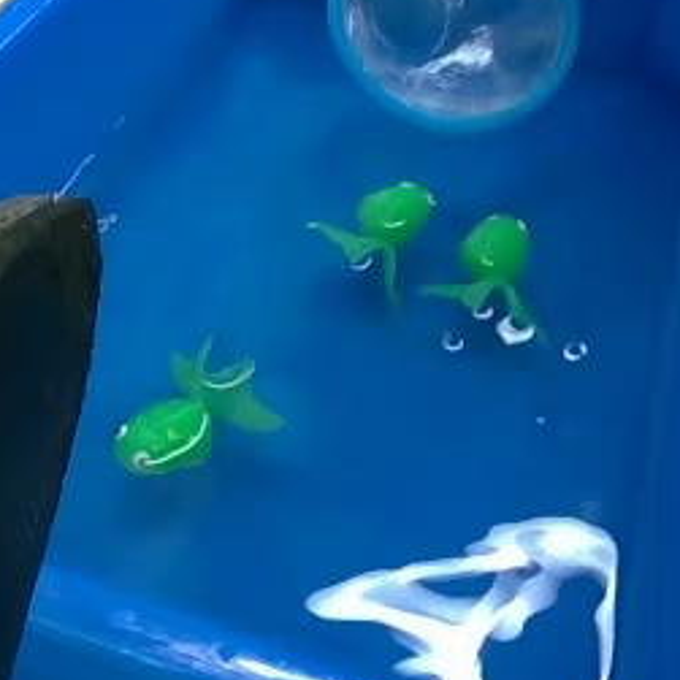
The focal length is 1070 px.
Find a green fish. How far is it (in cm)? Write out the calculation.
Pixel: (172, 434)
Edges: (115, 441), (251, 380)
Apparent span = √((251 - 115)² + (441 - 380)²) = 149 px
Real span ≈ 3.6 cm
Distance = focal length × real span / apparent span = 1070 × 3.6 / 149 = 25.9 cm
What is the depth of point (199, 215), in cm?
30.3
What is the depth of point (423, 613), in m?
0.224
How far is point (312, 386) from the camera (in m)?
0.263
